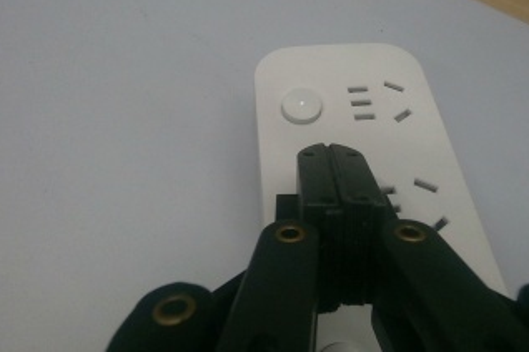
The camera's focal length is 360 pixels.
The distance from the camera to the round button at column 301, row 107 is 0.125m.
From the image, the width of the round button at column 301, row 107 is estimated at 0.014m.
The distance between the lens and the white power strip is 0.130m.
